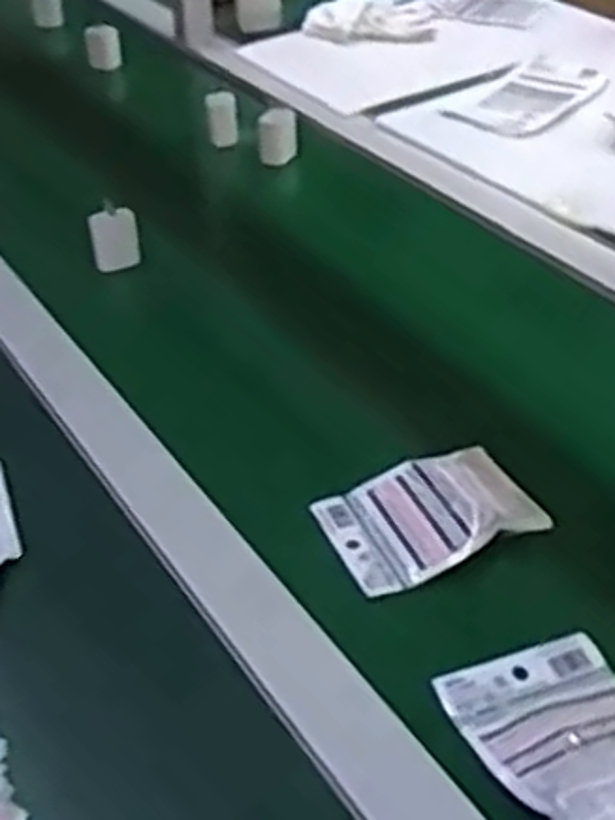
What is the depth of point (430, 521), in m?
0.738
